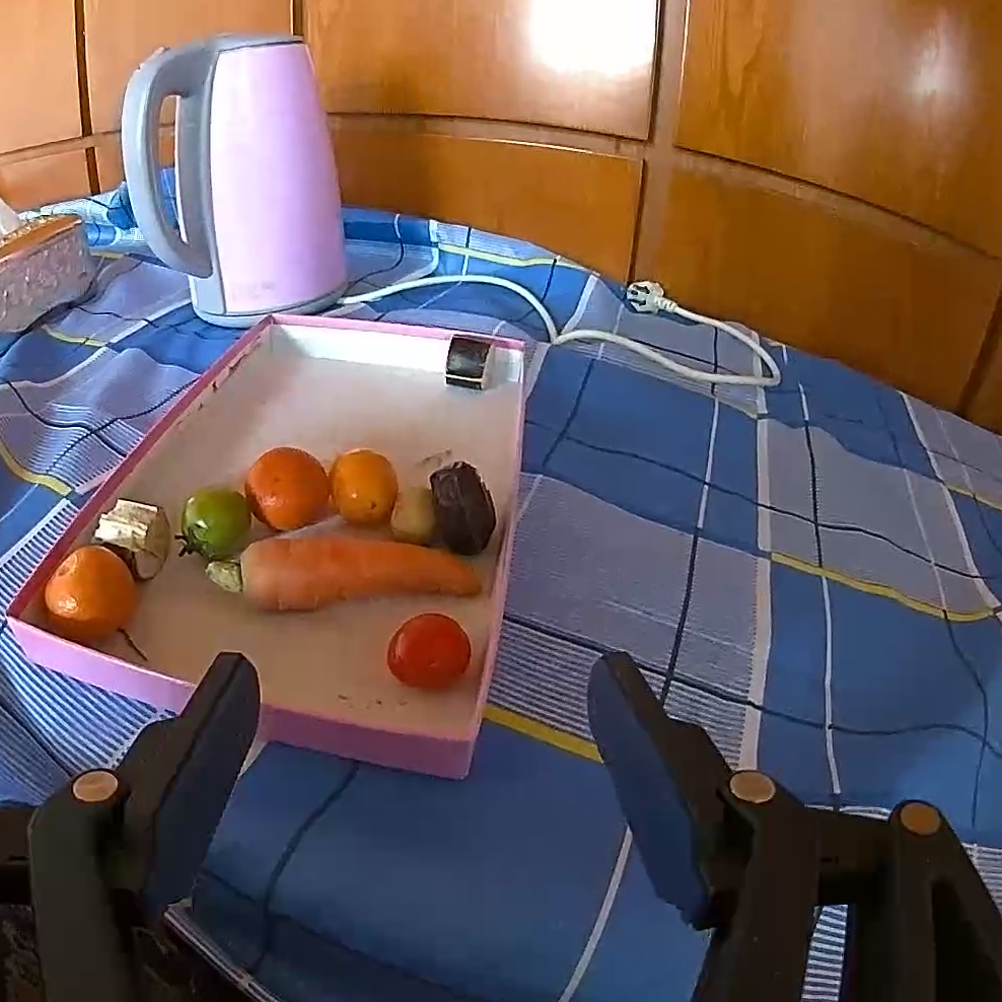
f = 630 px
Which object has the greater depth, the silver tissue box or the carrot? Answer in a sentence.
As for the silver tissue box and the carrot, the farther away is the silver tissue box.
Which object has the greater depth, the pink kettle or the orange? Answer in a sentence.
As for the pink kettle and the orange, the farther away is the pink kettle.
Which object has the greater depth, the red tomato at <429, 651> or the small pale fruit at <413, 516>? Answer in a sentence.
As for the red tomato at <429, 651> and the small pale fruit at <413, 516>, the farther away is the small pale fruit.
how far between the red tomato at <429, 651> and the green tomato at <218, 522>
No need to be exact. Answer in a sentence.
The real-world distance between the red tomato at <429, 651> and the green tomato at <218, 522> is approximately 11 centimetres.
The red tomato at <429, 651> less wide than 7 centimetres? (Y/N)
Y.
